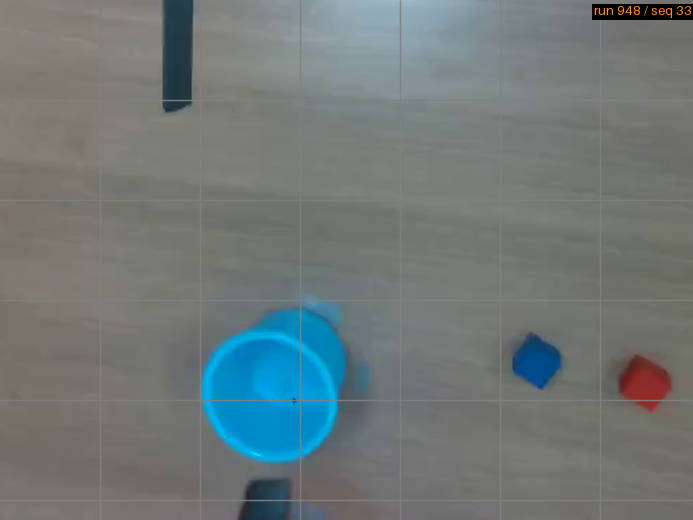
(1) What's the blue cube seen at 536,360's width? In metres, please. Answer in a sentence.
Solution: The span of the blue cube seen at 536,360 from edge to edge is 0.032 metres.
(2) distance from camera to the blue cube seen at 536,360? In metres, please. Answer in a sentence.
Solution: Along the camera's viewing axis, the blue cube seen at 536,360 is 0.607 metres out.
